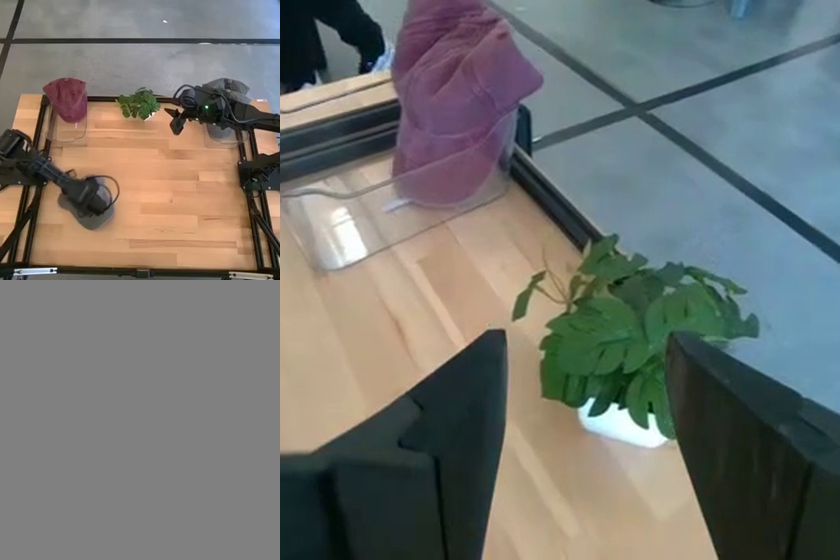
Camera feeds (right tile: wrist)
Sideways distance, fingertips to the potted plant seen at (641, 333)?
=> My estimate is 0.049 meters right.
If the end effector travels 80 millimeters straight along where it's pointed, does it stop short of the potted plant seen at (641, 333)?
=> Yes
